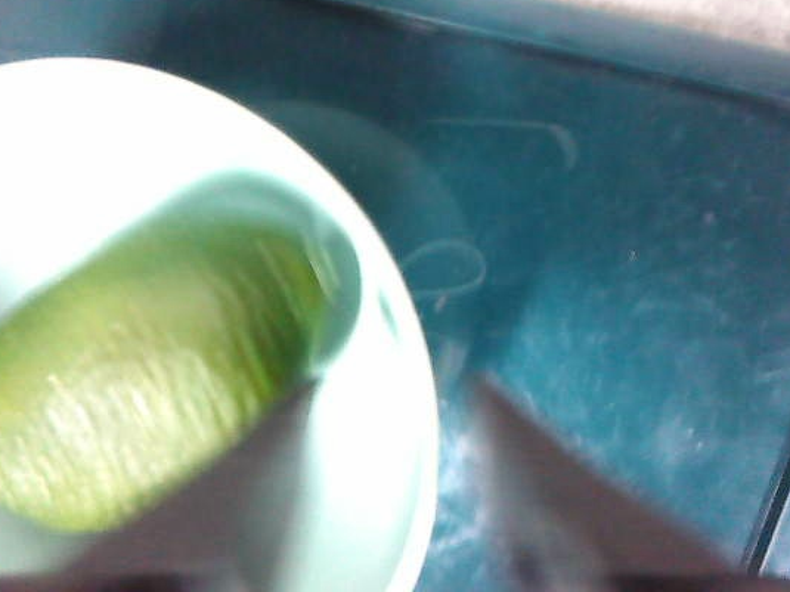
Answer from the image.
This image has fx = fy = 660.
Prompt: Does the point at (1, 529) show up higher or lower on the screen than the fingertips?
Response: lower

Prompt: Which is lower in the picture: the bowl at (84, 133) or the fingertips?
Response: the fingertips

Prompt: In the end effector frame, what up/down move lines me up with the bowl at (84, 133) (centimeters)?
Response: up: 4.5

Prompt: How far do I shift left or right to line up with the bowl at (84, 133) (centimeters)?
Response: left: 5.8

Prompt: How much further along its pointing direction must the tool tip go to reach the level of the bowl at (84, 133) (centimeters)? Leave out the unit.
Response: 1.8

